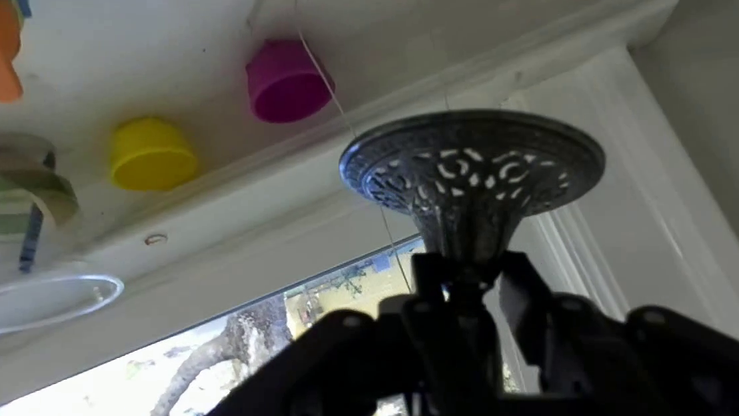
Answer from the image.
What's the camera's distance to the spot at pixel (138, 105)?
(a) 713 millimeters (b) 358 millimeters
b
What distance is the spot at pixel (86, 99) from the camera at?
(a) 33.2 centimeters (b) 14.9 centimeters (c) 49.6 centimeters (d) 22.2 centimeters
a
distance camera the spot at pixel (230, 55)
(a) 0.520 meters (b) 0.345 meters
b
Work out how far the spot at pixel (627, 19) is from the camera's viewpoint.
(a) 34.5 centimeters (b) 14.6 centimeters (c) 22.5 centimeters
a
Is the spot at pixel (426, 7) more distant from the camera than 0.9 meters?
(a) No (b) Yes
a
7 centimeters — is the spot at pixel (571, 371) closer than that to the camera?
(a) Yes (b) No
b
